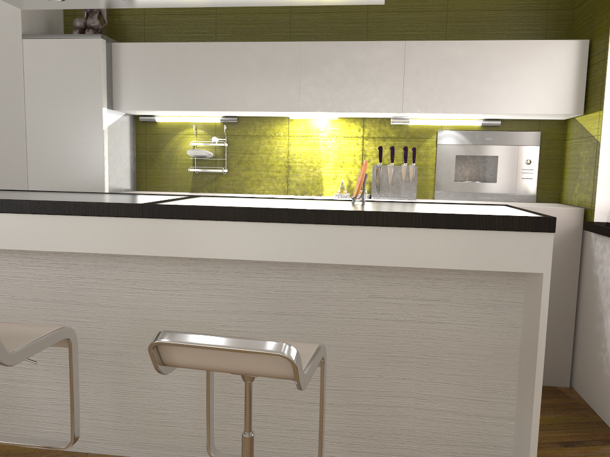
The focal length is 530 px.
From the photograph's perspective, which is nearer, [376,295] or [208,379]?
[208,379]

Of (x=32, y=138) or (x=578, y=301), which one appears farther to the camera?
(x=32, y=138)

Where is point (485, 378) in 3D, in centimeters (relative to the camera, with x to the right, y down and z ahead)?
(72, 60, 209)

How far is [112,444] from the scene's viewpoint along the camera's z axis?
91.7 inches

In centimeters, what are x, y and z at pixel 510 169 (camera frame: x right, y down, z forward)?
(137, -39, 352)

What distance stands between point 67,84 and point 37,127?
346mm

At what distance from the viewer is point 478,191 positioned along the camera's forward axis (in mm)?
3561

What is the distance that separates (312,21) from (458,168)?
4.61 feet

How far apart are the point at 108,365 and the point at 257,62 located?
2019mm

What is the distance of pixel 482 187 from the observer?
3.55 metres

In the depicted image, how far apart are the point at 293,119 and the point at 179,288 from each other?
1.83 m

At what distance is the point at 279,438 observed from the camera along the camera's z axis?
87.7 inches

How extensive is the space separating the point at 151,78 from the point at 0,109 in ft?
3.29

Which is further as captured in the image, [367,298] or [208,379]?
[367,298]

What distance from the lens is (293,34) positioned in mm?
3612

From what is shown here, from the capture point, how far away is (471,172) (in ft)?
11.7

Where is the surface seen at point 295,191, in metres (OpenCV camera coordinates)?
(-0.07, -0.26, 3.73)

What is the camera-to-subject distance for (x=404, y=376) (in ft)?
6.99

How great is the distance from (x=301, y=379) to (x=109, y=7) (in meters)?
1.96

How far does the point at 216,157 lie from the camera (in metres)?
3.77

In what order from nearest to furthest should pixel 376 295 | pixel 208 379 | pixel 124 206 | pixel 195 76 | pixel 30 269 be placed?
pixel 208 379, pixel 124 206, pixel 376 295, pixel 30 269, pixel 195 76

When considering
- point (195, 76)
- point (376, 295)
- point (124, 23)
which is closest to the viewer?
point (376, 295)

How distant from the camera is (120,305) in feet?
7.38
